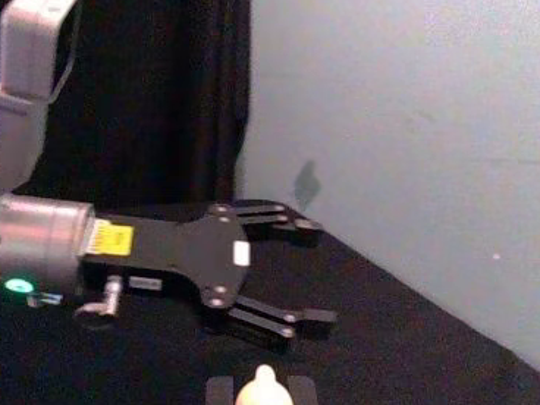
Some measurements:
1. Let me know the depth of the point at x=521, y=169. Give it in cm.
About 50.9 cm.
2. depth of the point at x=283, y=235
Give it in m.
About 0.385 m.
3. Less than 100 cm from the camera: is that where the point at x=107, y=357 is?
Yes.
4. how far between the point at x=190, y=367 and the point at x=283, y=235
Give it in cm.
About 15.1 cm.
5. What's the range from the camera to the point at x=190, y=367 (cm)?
About 45.8 cm.
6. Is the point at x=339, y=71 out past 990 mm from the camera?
No.
